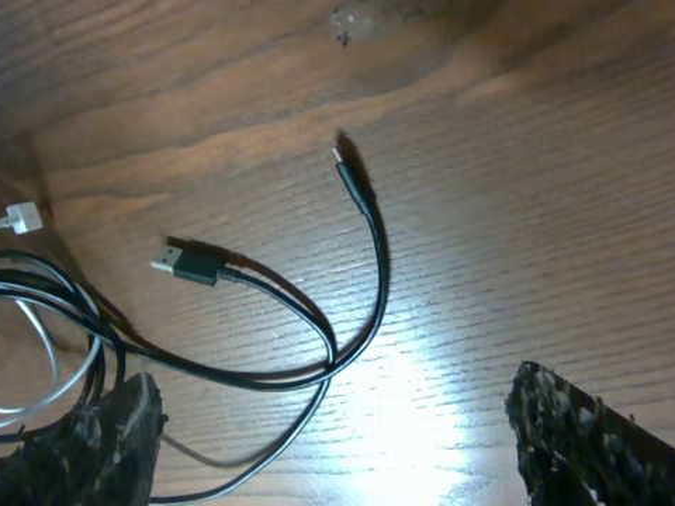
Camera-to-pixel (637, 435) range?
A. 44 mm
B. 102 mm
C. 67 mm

C

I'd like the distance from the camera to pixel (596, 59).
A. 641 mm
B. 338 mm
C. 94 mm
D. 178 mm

D

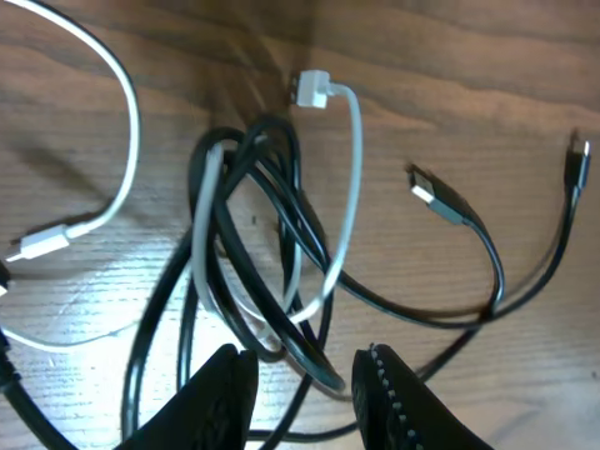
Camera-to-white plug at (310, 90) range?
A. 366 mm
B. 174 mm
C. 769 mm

B

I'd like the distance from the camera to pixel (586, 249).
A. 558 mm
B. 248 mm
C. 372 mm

B

